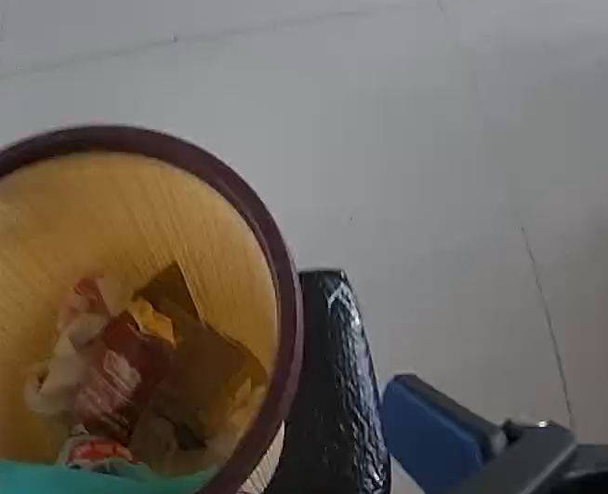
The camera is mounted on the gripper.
The depth at the point at x=400, y=154 is 99 cm.
Checking the point at x=320, y=98 against the point at x=384, y=281, the farther from the camera turns out to be the point at x=320, y=98.
The distance from the camera to the point at x=564, y=233 is 93 cm.
The distance from the camera to the point at x=582, y=5 is 112 cm.
The distance from the point at x=564, y=233 to the point at x=181, y=269 is 62 cm.
The vector from the point at x=384, y=281 to the point at x=320, y=98 has a length of 31 cm.
